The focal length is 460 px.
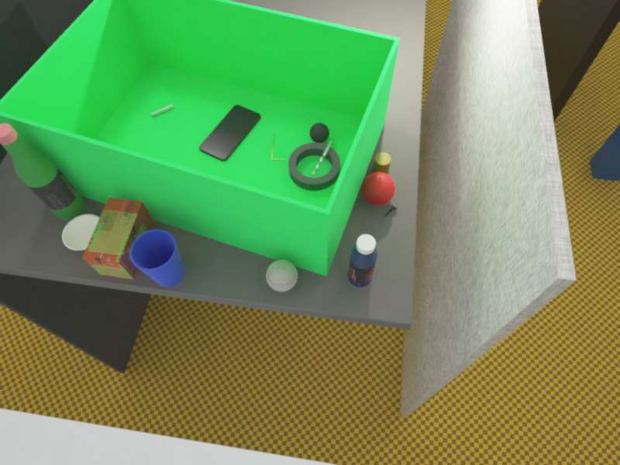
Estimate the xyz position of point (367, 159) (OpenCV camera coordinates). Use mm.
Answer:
(116, -148, 924)

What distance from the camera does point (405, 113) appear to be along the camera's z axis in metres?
1.04

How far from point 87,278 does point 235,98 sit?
0.52 metres

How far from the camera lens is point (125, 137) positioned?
1.02m

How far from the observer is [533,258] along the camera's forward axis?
63.1cm

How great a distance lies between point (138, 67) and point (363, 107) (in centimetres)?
54.3

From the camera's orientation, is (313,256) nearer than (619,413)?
Yes

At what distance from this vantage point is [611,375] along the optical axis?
1.67 metres

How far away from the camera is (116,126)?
1.03 meters

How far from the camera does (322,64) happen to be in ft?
3.10

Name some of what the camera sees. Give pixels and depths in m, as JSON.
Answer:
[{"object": "bottle", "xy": [363, 261], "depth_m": 0.750}, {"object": "ball", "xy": [281, 275], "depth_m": 0.792}, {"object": "phone", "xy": [229, 132], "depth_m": 1.008}, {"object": "bowl", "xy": [79, 232], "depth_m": 0.900}]

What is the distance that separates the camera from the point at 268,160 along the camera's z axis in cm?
97.9

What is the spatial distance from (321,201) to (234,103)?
0.34 m

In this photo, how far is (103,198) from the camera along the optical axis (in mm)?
916

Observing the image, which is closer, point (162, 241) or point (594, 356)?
point (162, 241)

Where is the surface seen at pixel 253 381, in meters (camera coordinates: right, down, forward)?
(-0.209, 0.548, 1.681)

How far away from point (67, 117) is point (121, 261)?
1.143 feet

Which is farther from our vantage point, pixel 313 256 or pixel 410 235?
pixel 410 235
